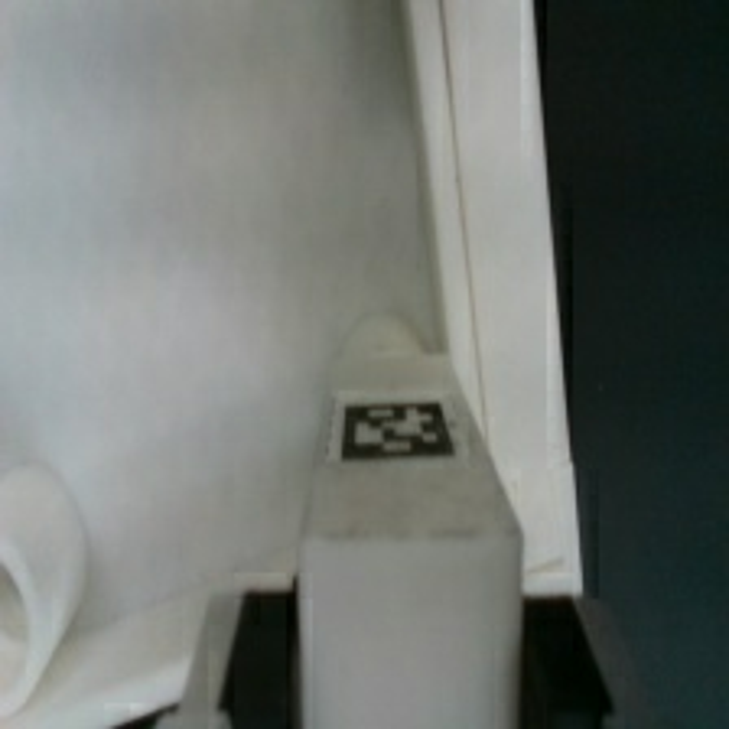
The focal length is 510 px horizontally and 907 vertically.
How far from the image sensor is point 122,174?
15.0 cm

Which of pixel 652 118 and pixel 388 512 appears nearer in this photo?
pixel 388 512

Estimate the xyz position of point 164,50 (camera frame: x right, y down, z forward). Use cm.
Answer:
(-5.8, -4.9, 14.5)

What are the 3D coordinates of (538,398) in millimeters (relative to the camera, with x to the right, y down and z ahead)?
(44, 6, 134)

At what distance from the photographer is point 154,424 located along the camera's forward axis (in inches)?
6.30

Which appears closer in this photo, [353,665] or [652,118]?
[353,665]

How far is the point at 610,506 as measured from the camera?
0.168 metres

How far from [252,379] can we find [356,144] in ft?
0.168

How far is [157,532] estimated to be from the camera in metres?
0.165

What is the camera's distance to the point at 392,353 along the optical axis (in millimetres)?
144

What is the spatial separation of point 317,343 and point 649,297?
102 mm

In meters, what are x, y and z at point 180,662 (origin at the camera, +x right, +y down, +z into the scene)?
(-0.052, 0.047, 0.142)

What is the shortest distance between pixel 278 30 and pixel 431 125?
0.050 meters

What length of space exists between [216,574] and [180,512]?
0.63 inches

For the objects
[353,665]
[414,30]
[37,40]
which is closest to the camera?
[353,665]

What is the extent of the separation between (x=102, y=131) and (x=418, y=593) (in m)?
0.128

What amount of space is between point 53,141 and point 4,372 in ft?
0.144

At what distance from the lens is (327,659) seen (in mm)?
67

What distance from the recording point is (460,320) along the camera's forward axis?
131 mm

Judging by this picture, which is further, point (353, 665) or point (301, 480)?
point (301, 480)

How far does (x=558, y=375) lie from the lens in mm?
133

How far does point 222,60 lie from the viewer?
0.146m

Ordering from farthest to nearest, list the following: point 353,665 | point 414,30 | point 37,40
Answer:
point 37,40
point 414,30
point 353,665
